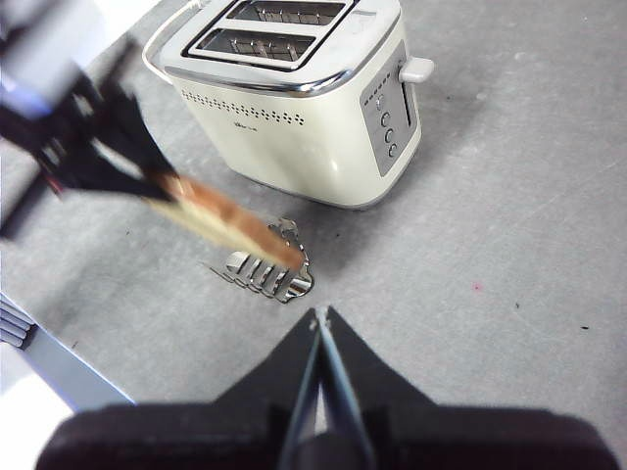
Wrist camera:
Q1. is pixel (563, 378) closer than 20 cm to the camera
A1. No

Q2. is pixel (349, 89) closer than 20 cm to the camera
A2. No

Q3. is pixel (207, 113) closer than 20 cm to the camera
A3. No

